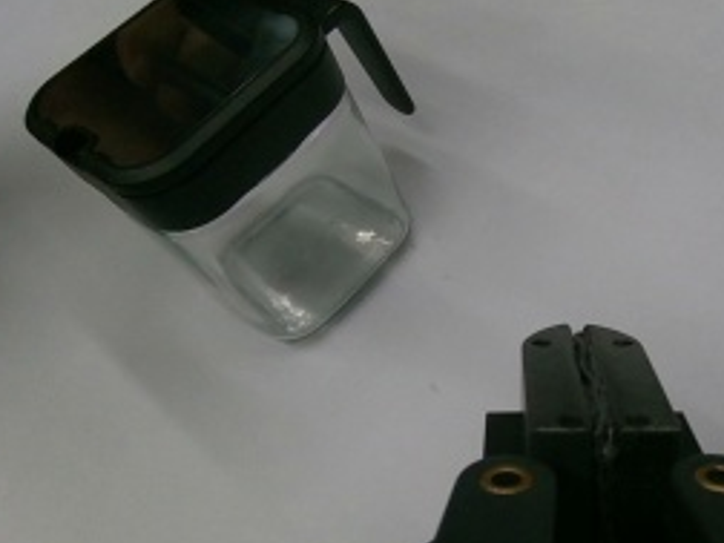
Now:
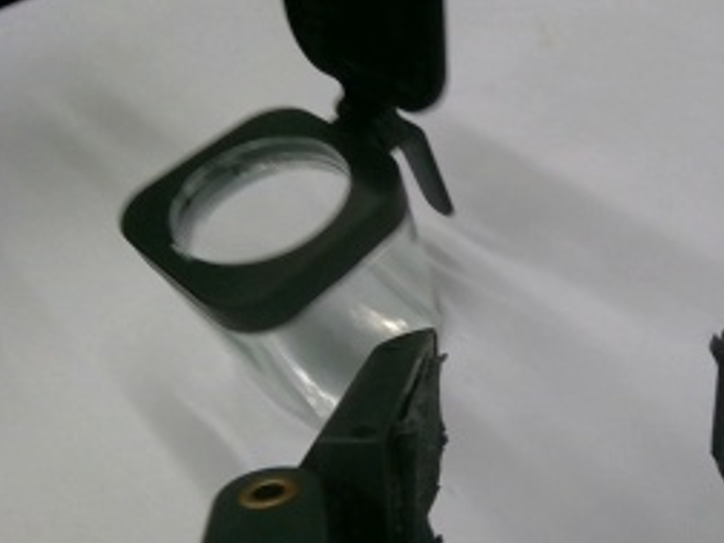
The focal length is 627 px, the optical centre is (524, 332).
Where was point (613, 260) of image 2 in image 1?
[589, 137]
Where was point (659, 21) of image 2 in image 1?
out of view
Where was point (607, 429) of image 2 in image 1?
[595, 306]
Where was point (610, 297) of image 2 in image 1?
[589, 175]
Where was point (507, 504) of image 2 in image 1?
[494, 394]
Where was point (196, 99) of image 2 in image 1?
hidden
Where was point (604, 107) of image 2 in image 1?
out of view
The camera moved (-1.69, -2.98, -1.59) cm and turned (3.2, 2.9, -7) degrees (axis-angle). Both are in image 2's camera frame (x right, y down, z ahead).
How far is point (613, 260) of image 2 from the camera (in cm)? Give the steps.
In image 1: (589, 137)
Lens distortion: small
Without the rotation = (589, 137) rotated by (-3.2, -2.9, 7) degrees = (577, 183)
Disparity in y = 183 − 260 = -77 px
Pixels from centre = 183 − 332 = -149 px
Depth = (focal length × move down − pixels from centre × move ahead) / disparity = (627 × (-2.98) − (-149) × (-1.59)) / (-77) = (-1868.46 − 236.91) / (-77) = -2105.37 / (-77) = 27.3 cm
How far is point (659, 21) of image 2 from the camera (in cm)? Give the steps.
In image 1: out of view, so can't triangulate
Estimated depth ≈ 38.0 cm
